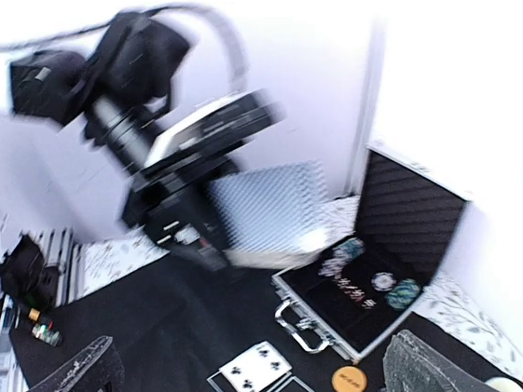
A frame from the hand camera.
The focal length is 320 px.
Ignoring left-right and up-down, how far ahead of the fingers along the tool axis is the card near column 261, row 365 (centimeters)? 20.6 cm
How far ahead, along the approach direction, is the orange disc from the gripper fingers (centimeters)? 17.4 cm
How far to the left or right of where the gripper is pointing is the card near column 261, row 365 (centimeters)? 1.7 cm to the right
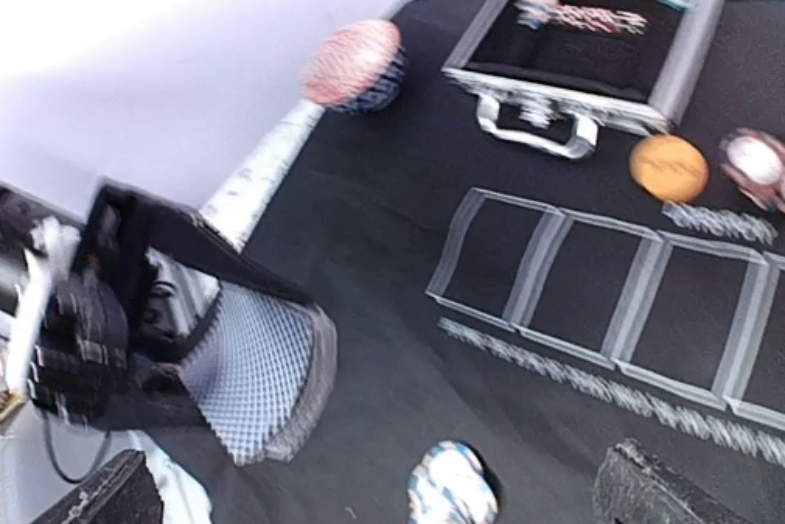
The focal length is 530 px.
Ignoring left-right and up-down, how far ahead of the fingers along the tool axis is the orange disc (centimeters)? 25.6 cm
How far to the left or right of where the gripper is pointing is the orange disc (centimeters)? 21.1 cm to the right
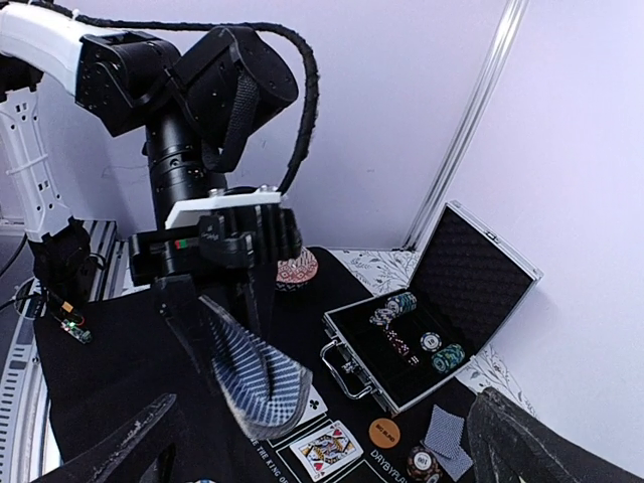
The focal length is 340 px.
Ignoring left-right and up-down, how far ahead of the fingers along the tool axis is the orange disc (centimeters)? 21.7 cm
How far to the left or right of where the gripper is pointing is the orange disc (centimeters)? 8.6 cm to the right
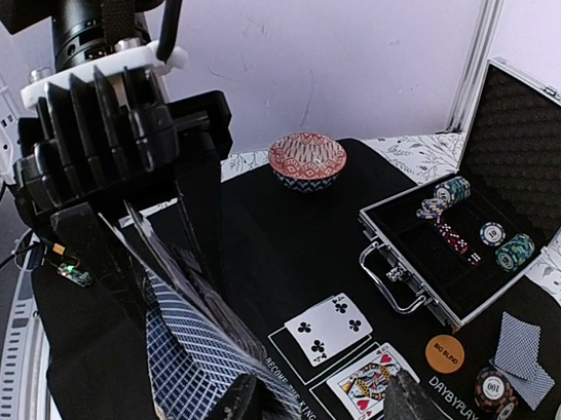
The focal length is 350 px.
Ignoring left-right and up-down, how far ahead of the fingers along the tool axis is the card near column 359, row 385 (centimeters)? 15.9 cm
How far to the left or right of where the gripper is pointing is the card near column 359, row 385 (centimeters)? 4.2 cm to the right
